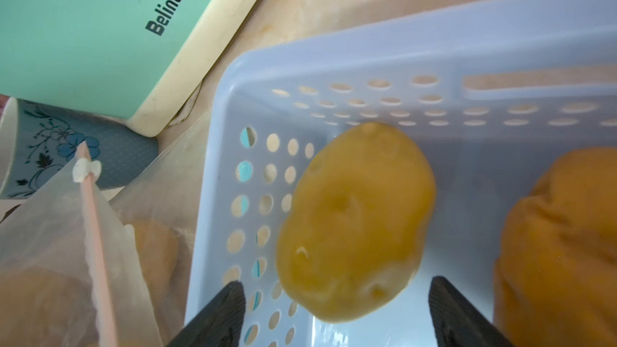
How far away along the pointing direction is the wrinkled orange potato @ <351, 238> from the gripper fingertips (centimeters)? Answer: 0.8 centimeters.
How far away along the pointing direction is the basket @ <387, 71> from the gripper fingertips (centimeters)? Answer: 1.5 centimeters.
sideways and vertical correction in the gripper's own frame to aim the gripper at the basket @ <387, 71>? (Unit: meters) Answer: Right: 0.015 meters and up: 0.076 meters.
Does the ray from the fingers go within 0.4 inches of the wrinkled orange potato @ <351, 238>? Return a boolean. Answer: False
